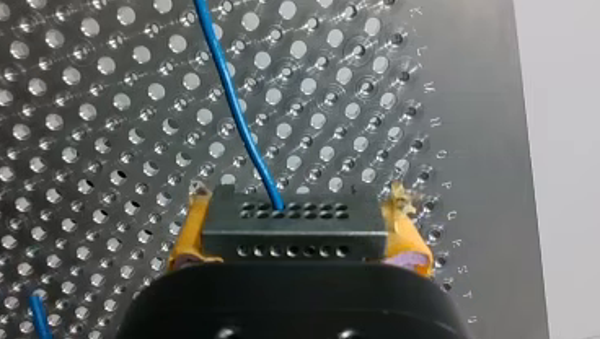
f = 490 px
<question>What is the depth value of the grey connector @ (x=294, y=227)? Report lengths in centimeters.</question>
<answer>11.7 cm</answer>
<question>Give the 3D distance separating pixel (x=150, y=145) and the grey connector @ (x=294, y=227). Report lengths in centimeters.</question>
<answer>18.3 cm</answer>
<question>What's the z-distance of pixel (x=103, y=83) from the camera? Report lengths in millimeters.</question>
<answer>265 mm</answer>
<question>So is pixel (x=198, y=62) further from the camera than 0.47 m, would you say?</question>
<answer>no</answer>
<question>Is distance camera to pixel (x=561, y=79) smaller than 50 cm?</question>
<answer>no</answer>
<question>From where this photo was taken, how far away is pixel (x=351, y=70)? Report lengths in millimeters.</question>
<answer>267 mm</answer>
